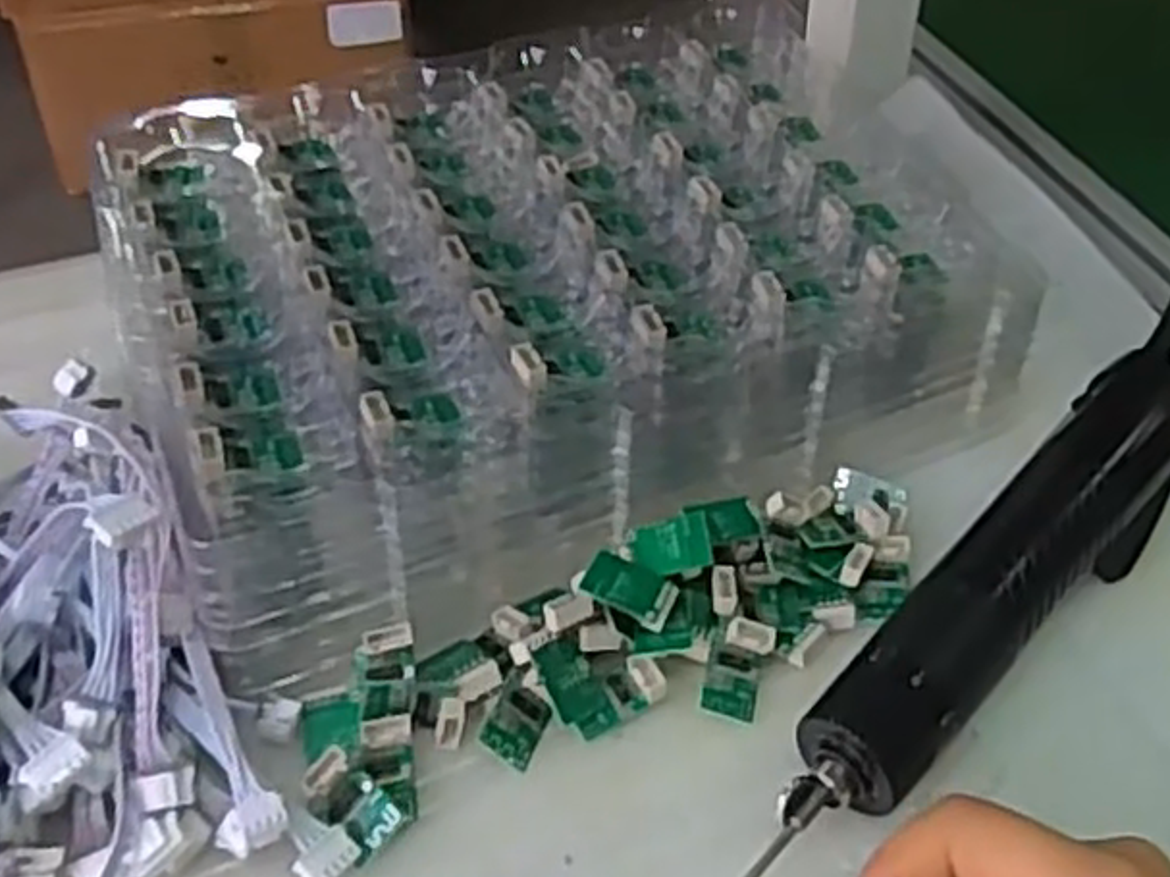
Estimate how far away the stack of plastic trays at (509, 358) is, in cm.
45.8
